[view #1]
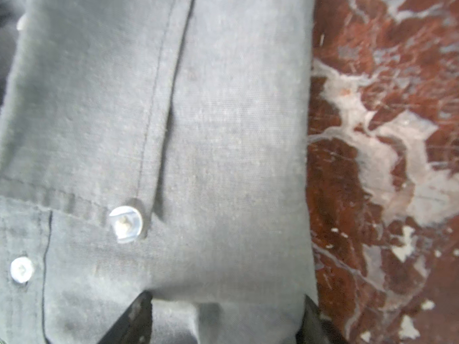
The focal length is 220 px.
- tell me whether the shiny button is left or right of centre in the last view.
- left
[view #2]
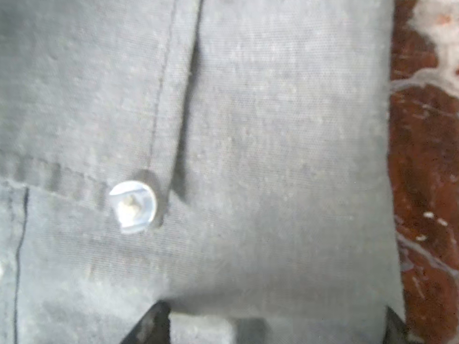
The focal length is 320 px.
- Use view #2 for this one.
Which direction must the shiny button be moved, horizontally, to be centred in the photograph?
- right
